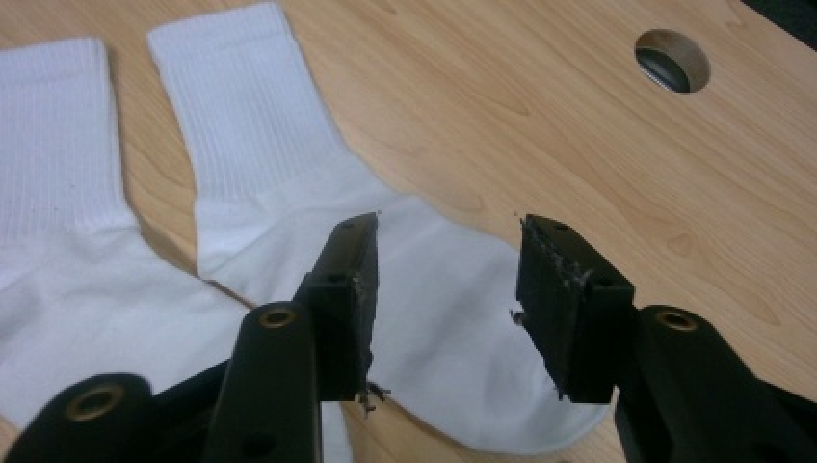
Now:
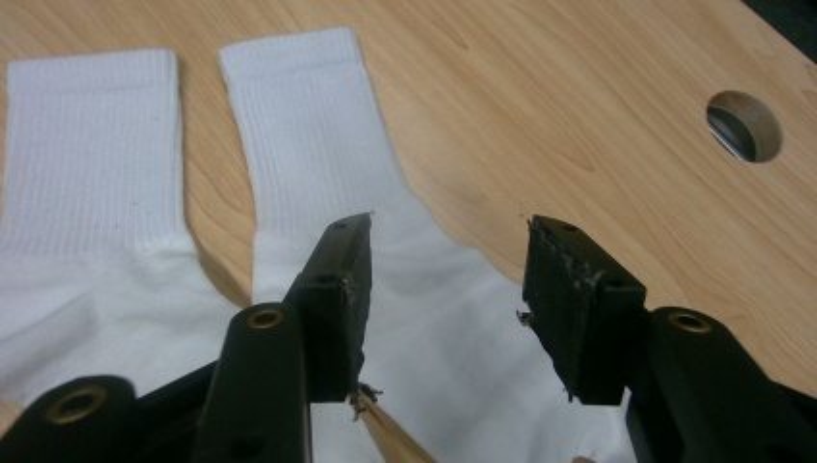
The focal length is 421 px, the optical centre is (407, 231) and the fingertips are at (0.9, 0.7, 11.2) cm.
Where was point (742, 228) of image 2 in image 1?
[679, 154]
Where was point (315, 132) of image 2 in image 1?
[249, 102]
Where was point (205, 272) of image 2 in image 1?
[147, 242]
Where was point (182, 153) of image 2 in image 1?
[118, 136]
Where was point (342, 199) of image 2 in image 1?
[280, 162]
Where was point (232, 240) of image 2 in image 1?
[174, 212]
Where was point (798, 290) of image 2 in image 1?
[737, 206]
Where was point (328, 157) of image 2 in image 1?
[264, 125]
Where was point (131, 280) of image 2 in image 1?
[73, 257]
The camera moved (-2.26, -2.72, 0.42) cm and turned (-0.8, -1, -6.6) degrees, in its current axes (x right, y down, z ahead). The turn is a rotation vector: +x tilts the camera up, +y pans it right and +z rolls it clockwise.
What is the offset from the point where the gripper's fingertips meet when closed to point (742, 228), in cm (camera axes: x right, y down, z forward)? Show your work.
Same point in image 1: (679, 154)
Lens distortion: small
Without the rotation = (679, 154) rotated by (0.8, 1, 6.6) degrees = (698, 180)
Disparity in y = 180 - 228 = -48 px
Pixels from centre = 180 - 231 = -51 px
Depth = (focal length * move down - pixels from centre * move ahead) / disparity = (421 * (-2.72) - (-51) * 0.42) / (-48) = (-1145.12 - (-21.42)) / (-48) = -1123.7 / (-48) = 23.4 cm
Right of the camera: about 18.9 cm
Down from the camera: about -0.1 cm
From the fingertips = (right, down, depth) - fingertips = (18.9, -0.1, 23.4) - (0.9, 0.7, 11.2) = (18.0, -0.8, 12.2) cm
Between the fingers? no
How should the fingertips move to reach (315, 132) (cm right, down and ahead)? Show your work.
Same point in image 1: (249, 102)
Lens distortion: small
Without the rotation = (249, 102) rotated by (0.8, 1, 6.6) degrees = (273, 79)
Disparity in y = 79 - 132 = -53 px
Pixels from centre = 79 - 231 = -152 px
Depth = (focal length * move down - pixels from centre * move ahead) / disparity = (421 * (-2.72) - (-152) * 0.42) / (-53) = (-1145.12 - (-63.84)) / (-53) = -1081.28 / (-53) = 20.4 cm
Right of the camera = (x - centre x) * depth / focal length = (315 - 407) * 20.4 / 421 = -4.5 cm
Down from the camera = (y - centre y) * depth / focal length = (132 - 231) * 20.4 / 421 = -4.8 cm
From the fingertips = (right, down, depth) - fingertips = (-4.5, -4.8, 20.4) - (0.9, 0.7, 11.2) = (-5.4, -5.5, 9.2) cm
Between the fingers? no
